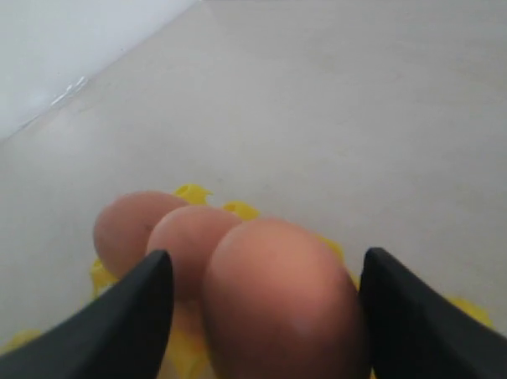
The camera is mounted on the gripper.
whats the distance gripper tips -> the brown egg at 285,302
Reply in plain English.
From the end effector fingertips to the brown egg at 285,302 it is 3.0 cm.
